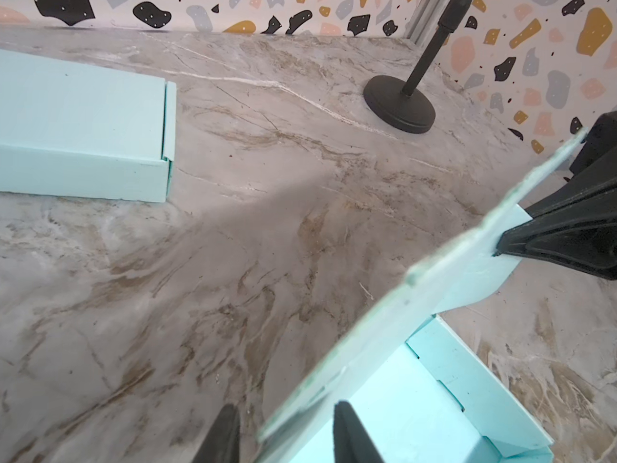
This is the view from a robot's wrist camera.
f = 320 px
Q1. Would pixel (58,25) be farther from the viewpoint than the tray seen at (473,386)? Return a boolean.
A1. true

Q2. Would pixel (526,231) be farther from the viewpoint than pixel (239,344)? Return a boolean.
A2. false

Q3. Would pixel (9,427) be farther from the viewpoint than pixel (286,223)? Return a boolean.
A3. false

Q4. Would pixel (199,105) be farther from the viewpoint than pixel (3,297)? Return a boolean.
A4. true

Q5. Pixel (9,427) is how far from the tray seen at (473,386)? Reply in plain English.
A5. It comes to 285 millimetres.

